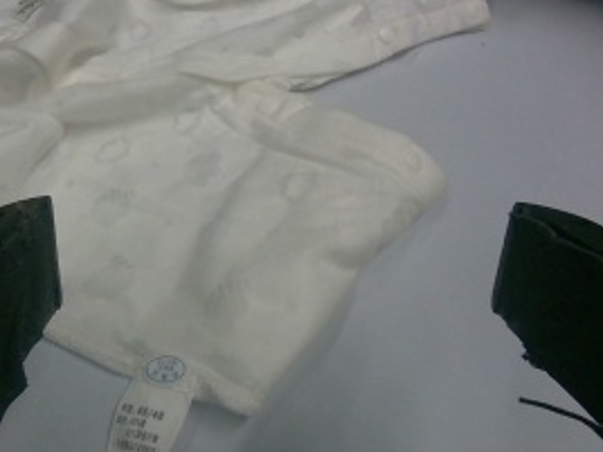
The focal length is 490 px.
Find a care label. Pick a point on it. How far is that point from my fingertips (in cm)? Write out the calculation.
Where the fingertips would meet: pixel (273, 237), depth ≈ 11.4 cm
Care label: pixel (142, 417), depth ≈ 14.4 cm
Ahead = object depth − fingertip depth = 14.4 − 11.4 = 3.0 cm
Right of the fingertips ≈ -3.6 cm
Down from the fingertips ≈ 5.5 cm
Total distance = √(ahead² + right² + down²) = √(3.0² + (-3.6)² + 5.5²) = 7.2 cm
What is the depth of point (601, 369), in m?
0.07
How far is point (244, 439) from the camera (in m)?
0.14
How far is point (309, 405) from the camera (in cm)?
15.1
